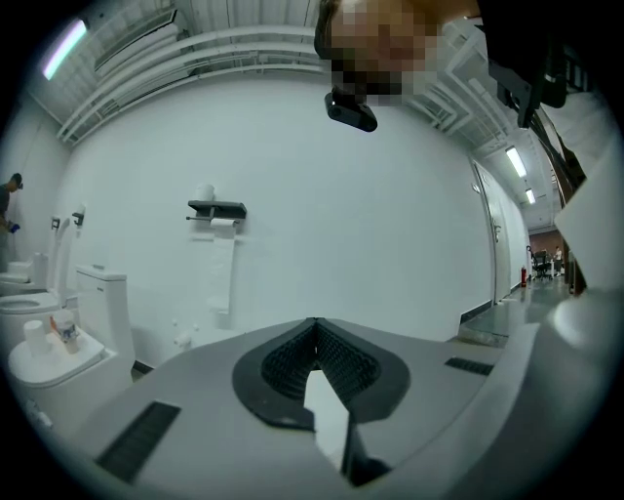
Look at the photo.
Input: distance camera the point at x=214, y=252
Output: 60.0cm.
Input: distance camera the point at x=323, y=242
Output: 74.9cm.
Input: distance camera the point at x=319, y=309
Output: 69.9cm.
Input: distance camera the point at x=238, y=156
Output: 74.0cm.
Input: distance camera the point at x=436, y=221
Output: 92.8cm.
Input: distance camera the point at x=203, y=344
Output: 57.5cm.
